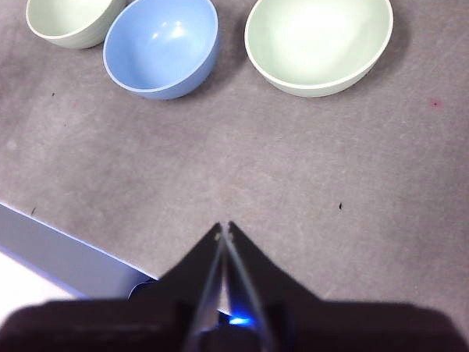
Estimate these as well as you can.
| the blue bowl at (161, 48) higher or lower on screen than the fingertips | higher |
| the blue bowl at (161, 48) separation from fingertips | 362 mm |
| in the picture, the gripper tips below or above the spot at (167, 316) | above |
